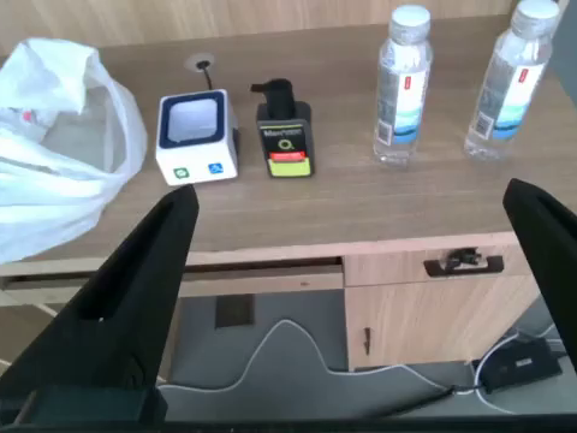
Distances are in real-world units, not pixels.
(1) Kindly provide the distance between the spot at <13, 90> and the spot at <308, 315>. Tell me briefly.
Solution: Just about 33.4 inches.
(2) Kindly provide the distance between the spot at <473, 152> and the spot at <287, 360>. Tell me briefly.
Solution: Just about 31.3 inches.
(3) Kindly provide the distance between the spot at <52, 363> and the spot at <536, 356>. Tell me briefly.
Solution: Just about 50.3 inches.
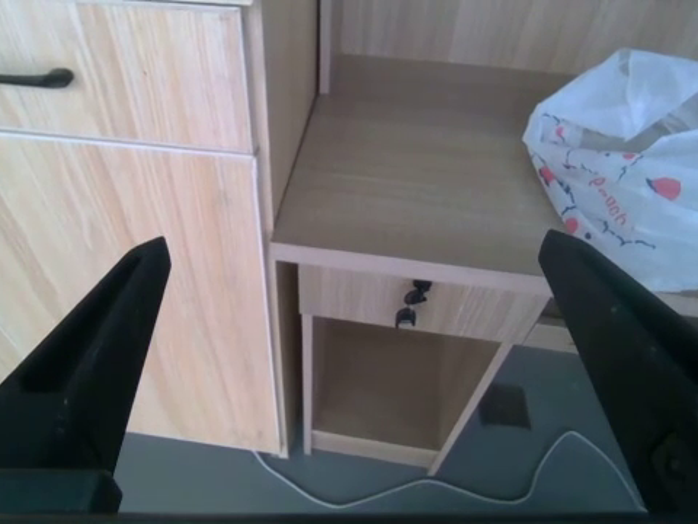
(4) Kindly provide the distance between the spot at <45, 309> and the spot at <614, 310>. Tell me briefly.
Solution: Just about 31.3 inches.
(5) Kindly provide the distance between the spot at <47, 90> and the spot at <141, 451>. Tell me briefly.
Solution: Just about 34.3 inches.
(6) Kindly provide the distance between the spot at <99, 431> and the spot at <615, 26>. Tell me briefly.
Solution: Just about 35.0 inches.
